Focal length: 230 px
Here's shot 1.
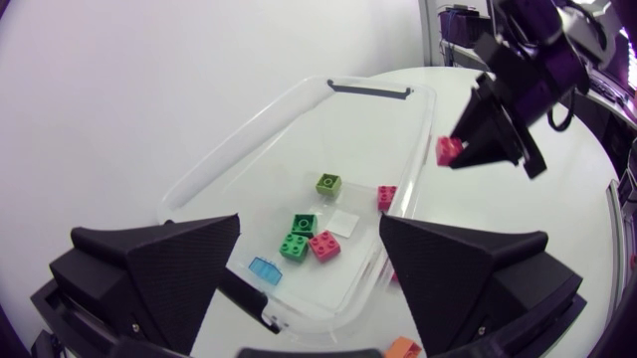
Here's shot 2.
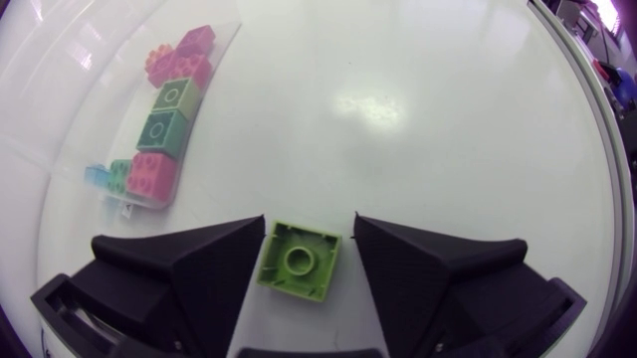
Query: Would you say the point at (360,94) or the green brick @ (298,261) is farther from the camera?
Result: point at (360,94)
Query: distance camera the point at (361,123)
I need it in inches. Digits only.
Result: 6
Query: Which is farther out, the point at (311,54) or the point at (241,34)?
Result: point at (241,34)
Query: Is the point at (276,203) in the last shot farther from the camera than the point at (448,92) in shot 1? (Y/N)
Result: N
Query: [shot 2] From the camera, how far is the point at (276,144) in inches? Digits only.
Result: 6
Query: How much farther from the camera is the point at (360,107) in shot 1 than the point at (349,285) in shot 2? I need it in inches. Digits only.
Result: 7
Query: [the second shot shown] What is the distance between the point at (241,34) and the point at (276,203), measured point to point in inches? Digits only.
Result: 8
